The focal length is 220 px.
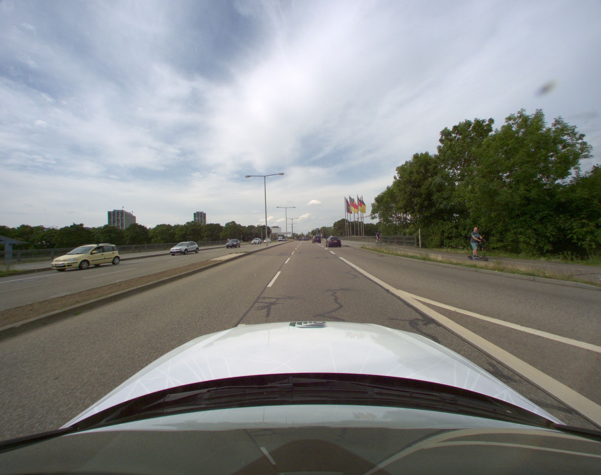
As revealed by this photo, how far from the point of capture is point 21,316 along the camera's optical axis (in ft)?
13.6

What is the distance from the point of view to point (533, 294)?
18.8 ft

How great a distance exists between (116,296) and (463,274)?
11.4 m

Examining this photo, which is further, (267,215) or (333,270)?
(267,215)

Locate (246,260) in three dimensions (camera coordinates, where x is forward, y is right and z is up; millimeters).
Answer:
(14383, -3742, -1526)

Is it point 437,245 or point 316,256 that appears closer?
point 316,256

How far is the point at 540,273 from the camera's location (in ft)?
27.0

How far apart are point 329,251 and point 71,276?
17.6m

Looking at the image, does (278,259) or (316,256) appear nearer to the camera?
(278,259)

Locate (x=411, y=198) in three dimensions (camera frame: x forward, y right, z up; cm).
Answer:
(2154, 1021, 355)

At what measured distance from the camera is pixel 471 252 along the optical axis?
42.2ft

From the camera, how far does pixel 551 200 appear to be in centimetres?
1213

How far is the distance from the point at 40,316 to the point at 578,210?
814 inches

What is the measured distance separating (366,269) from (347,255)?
7.30 metres

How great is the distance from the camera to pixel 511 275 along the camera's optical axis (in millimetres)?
8797

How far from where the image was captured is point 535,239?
12382mm

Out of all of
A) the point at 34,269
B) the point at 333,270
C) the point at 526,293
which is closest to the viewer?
the point at 526,293

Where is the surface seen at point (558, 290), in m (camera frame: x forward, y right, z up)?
(6.27, 7.08, -1.50)

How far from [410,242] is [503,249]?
42.3ft

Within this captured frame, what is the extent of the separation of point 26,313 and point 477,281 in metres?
11.6

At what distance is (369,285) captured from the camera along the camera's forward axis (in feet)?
22.6

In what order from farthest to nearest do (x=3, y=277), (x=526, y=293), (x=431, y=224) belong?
1. (x=431, y=224)
2. (x=3, y=277)
3. (x=526, y=293)

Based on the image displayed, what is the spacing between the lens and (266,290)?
6.51 metres
